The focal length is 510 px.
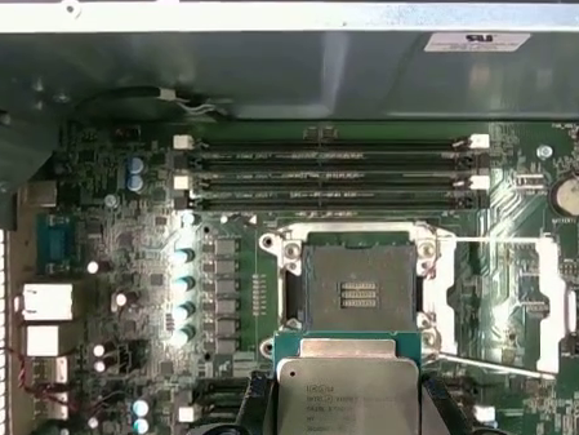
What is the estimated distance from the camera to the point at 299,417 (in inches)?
5.96

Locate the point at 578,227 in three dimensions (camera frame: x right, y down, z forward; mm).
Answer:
(154, 5, 262)

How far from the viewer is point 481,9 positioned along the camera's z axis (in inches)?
4.67

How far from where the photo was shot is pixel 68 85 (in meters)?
0.210

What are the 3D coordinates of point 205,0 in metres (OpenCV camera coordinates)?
(-0.020, -0.051, 0.122)

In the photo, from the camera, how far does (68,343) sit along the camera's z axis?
258mm

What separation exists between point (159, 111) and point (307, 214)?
0.297 ft

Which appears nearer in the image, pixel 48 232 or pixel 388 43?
pixel 388 43

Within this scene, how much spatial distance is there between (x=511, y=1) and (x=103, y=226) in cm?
22.5

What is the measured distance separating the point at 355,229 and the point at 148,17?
0.551 feet

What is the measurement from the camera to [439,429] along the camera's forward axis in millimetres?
123

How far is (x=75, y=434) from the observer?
27.2 cm

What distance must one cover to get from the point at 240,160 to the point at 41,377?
0.483 ft

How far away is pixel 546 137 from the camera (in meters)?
0.264

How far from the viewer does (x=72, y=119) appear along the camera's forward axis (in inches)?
10.64

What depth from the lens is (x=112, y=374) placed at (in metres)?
0.274

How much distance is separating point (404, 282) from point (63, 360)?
0.176 metres

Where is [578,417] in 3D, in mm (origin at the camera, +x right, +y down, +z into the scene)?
(154, 107, 261)

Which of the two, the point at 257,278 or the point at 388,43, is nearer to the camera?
the point at 388,43

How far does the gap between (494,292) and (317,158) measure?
11.8cm
